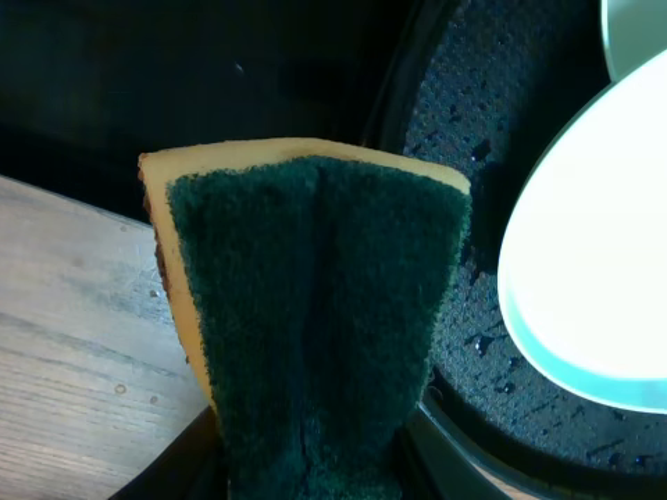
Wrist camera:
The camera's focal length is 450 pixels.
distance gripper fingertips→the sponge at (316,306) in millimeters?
38mm.
